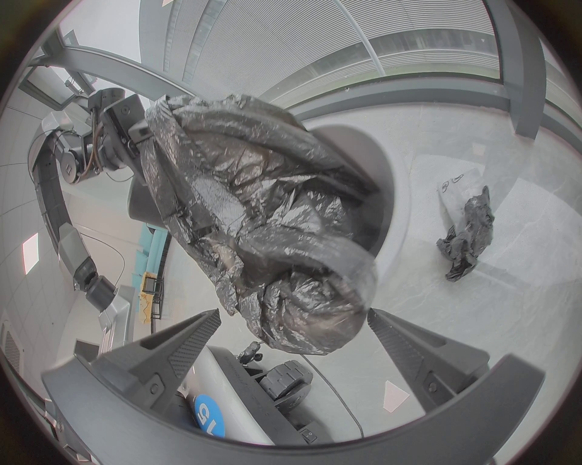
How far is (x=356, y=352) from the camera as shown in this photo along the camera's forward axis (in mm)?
265

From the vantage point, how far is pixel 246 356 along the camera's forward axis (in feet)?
1.110

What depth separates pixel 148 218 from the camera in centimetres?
36.2

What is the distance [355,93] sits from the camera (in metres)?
0.388

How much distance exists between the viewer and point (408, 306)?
0.231 meters

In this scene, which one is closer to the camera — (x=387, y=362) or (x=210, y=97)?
(x=387, y=362)

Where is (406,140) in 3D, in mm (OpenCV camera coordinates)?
(286, -228, 297)

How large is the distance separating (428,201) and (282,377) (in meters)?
0.459

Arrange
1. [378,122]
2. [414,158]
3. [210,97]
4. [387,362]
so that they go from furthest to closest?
[210,97]
[378,122]
[414,158]
[387,362]

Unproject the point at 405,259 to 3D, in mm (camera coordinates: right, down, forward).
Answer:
(219, 51, 258)

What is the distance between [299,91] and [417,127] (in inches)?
20.83

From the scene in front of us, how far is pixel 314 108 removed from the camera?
1.691 feet

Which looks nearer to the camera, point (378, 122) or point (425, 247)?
point (425, 247)

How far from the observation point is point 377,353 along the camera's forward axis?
238 millimetres

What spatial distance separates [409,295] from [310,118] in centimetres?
71.5

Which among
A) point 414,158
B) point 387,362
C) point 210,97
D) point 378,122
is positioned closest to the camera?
point 387,362

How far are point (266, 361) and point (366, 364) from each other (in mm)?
341

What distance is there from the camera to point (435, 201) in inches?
9.41

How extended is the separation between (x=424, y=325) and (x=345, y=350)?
6.68 inches

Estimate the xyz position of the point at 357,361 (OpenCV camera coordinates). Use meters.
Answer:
(0.139, 0.267, 0.257)

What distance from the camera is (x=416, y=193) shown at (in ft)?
0.878

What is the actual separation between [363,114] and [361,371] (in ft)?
2.266

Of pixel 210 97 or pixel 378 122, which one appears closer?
pixel 378 122
